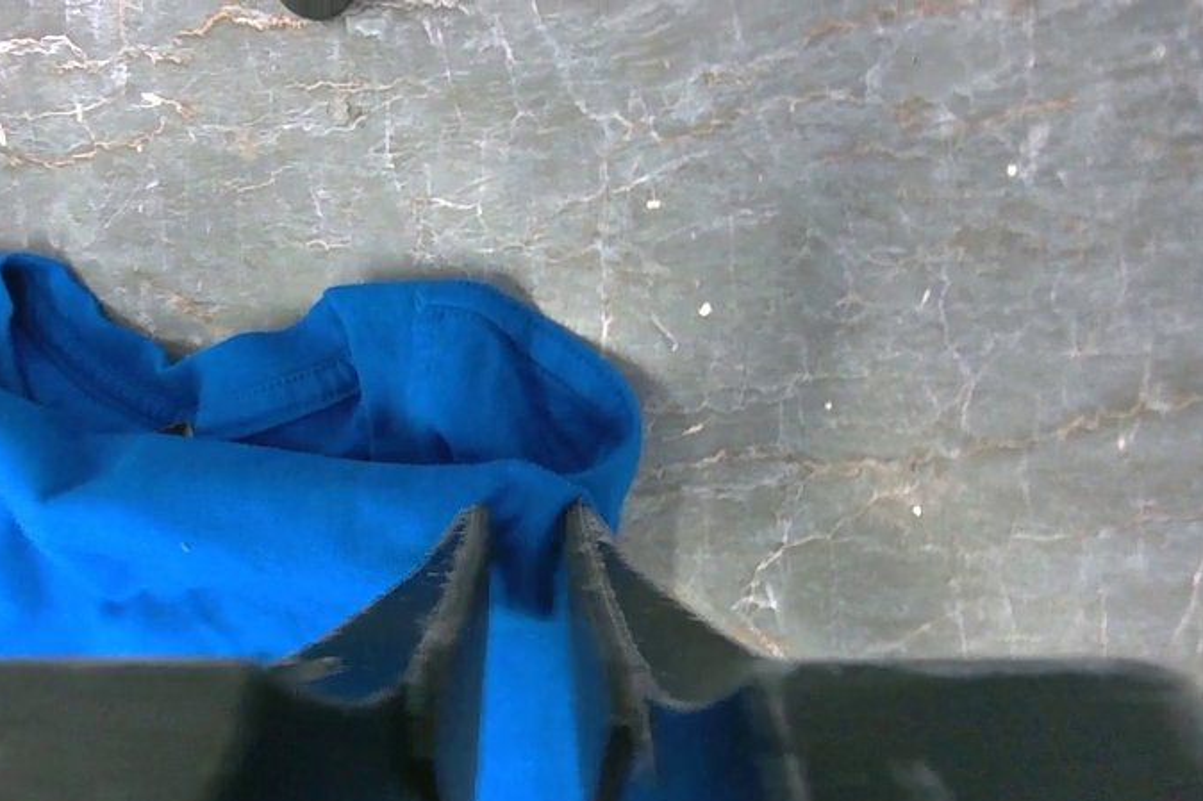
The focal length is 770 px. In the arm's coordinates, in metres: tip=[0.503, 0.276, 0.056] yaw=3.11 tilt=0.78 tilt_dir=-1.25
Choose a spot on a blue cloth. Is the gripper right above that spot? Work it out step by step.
Blue cloth: pixel (431, 382)
Where the gripper would land: (534, 511)
Offset right in the picture ≈ -0.031 m
Offset up in the picture ≈ 0.023 m
Picture right, in the arm's axes = (cos(yaw), sin(yaw)) = (cos(3.11), sin(3.11)) = (-1.000, 0.032)
Picture up, in the arm's axes = (-sin(yaw), cos(yaw)) = (-0.032, -1.000)
Move = offset right × picture right + offset up × picture up = -0.031 × (-1.000, 0.032) + 0.023 × (-0.032, -1.000) = (0.030, -0.024) m
New position = tip + move = (0.503, 0.276) + (0.030, -0.024) = (0.533, 0.252) m
Length of the move = √(0.030² + (-0.024)²) = 0.038 m
Lined up (within 0.02 m)? 0.038 ≥ 0.02, so no
